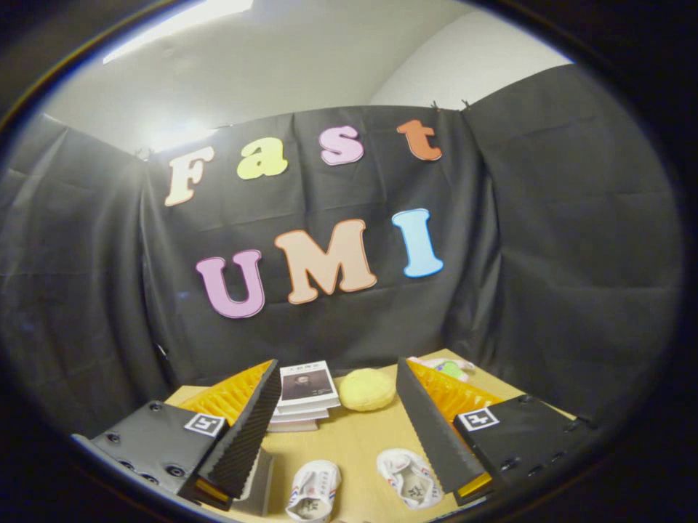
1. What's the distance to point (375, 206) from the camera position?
1009 mm
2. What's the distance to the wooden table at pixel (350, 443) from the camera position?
413 mm
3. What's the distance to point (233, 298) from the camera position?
950 mm
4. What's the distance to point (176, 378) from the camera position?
804 mm
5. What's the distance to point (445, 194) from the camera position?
1038 mm
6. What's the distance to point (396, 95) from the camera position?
1655 mm
